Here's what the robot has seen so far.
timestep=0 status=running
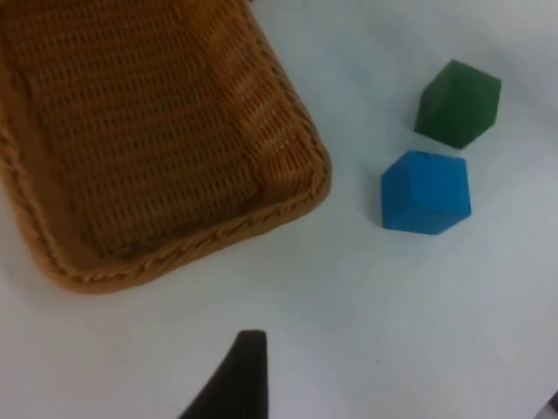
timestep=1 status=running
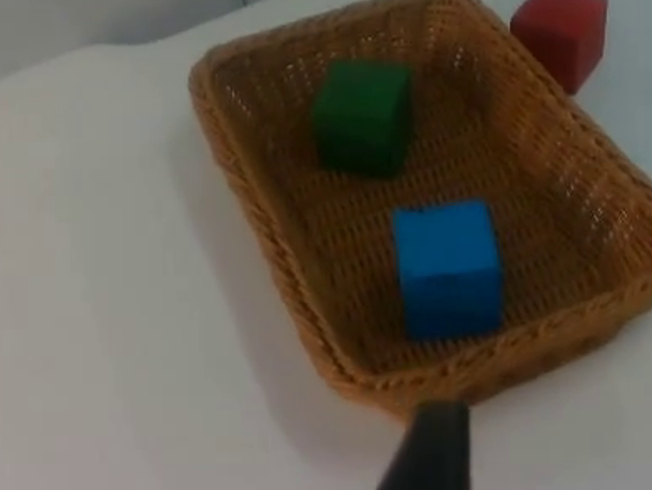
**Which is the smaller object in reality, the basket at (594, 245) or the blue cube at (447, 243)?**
the blue cube

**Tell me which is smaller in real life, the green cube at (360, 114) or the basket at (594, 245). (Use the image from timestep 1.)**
the green cube

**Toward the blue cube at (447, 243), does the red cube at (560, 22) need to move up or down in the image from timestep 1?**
down

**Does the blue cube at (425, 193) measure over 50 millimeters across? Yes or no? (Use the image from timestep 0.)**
yes

